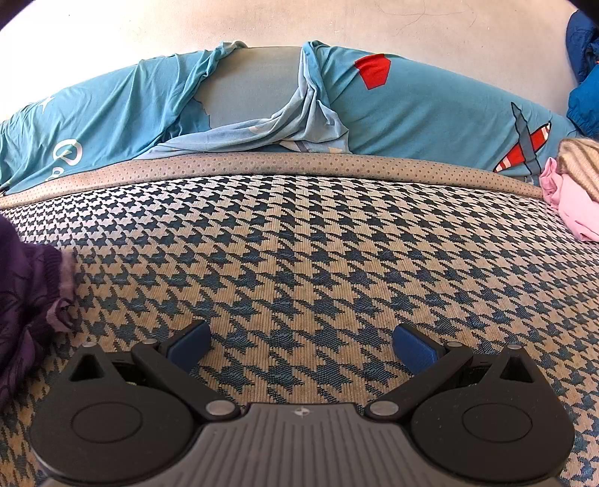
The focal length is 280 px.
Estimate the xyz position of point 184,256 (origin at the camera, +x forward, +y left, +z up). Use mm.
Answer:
(198, 88, 3)

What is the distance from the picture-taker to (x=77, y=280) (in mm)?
175

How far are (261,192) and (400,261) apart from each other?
0.151 meters

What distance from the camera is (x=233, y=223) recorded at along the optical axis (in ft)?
0.759

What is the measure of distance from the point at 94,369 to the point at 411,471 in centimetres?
9.4

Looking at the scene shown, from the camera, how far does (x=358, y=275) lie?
18.8 centimetres

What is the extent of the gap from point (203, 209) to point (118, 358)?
7.57 inches

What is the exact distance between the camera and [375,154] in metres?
0.342

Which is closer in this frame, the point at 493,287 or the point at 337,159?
the point at 493,287

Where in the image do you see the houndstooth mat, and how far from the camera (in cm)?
(300, 255), 20.2 cm

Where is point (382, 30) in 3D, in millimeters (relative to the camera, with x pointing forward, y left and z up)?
(325, -132, 373)

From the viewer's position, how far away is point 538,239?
230 millimetres

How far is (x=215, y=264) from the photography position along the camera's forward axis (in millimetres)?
193

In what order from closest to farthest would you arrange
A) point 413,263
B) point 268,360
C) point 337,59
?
point 268,360, point 413,263, point 337,59

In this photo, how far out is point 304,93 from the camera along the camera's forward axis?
301mm

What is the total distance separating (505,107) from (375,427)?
1.677 feet

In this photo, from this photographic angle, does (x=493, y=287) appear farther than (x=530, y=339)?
Yes

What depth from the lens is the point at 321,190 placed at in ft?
0.929
